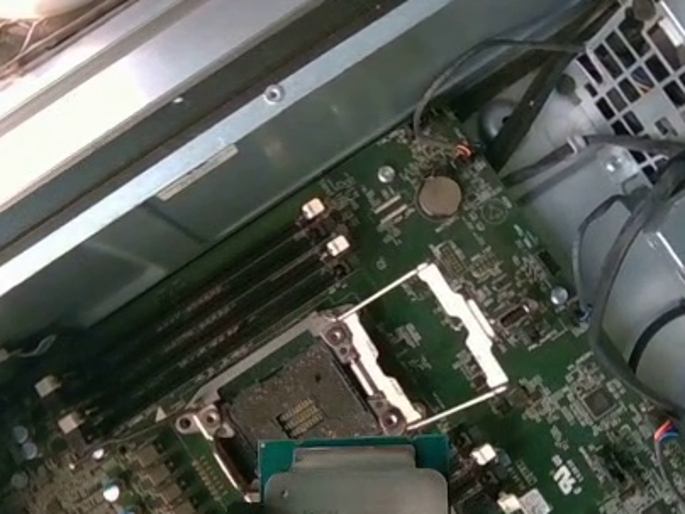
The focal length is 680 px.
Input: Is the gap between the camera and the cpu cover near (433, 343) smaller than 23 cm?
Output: No.
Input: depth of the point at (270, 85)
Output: 17.9 cm.
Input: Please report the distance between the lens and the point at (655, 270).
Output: 33.8 cm.
